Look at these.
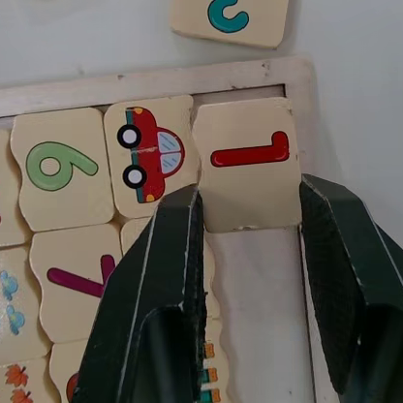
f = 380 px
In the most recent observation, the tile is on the left.
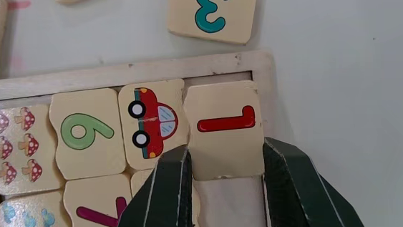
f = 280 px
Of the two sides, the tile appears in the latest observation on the left.
